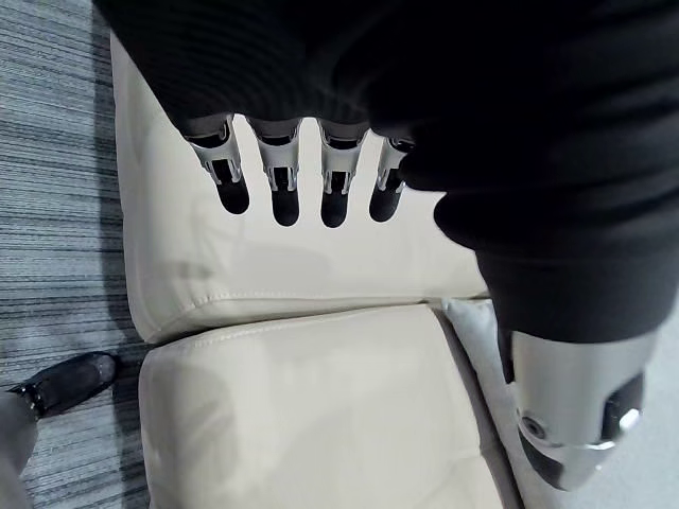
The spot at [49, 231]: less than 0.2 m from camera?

No.

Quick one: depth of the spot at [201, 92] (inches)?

Close to 3.0 in.

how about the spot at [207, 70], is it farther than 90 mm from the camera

No.

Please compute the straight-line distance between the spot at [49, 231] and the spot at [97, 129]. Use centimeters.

About 20.6 cm.

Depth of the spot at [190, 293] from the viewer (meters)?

0.284 m from the camera.

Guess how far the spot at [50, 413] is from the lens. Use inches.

About 19.3 in from the camera.

